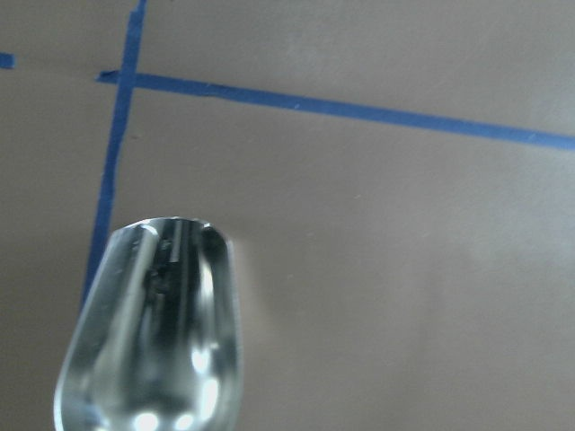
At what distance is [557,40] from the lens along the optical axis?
0.312m

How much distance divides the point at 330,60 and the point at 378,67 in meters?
0.035

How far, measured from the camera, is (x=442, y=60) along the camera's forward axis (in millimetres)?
302

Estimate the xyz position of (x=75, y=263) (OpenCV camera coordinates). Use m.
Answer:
(-0.139, 0.032, 0.271)

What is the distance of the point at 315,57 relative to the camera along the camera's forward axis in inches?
11.51

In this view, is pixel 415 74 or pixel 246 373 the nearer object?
pixel 246 373

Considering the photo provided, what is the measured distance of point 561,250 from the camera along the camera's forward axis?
306mm

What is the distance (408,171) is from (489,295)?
107 mm

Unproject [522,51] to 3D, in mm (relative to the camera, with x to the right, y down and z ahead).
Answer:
(174, -121, 309)

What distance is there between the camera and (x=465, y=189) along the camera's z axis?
300 mm

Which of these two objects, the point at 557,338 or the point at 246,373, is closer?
the point at 246,373

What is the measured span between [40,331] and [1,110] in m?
0.146

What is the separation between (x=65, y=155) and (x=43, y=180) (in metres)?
0.021

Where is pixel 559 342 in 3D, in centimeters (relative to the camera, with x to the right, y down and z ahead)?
(19.8, 9.4, 30.3)

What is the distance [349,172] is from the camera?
29.2cm

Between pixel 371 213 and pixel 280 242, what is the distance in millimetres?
67

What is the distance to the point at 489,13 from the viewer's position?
307 millimetres

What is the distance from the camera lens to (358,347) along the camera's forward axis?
28.8 centimetres

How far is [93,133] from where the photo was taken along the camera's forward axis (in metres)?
0.276

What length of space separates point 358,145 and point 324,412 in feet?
0.611

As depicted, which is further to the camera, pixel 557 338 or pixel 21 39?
pixel 557 338
